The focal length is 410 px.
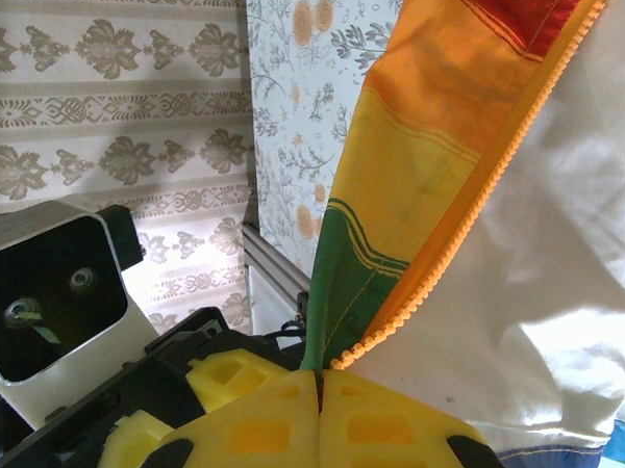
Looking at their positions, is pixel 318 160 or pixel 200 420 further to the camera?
pixel 318 160

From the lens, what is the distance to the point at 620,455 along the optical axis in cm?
19.7

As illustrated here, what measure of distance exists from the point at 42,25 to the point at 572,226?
0.57 metres

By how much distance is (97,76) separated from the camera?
0.51m

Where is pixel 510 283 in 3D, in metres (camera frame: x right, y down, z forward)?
(0.107, 0.027, 0.218)

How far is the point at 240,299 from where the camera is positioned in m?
0.73

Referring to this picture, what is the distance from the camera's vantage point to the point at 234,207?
661 millimetres

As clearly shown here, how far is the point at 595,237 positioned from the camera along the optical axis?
0.18 metres

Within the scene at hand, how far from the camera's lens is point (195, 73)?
1.849 feet

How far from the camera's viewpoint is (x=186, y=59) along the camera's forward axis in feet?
1.81

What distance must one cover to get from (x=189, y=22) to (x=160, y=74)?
7.8cm

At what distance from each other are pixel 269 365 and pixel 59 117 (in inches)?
20.25

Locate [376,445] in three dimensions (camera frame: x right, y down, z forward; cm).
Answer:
(1.0, 3.2, 6.1)

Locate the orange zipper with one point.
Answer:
(472, 215)

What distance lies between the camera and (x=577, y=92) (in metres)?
0.17

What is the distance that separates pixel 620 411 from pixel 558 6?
0.19 meters

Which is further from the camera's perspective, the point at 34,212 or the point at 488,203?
the point at 488,203

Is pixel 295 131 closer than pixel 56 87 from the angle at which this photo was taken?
Yes
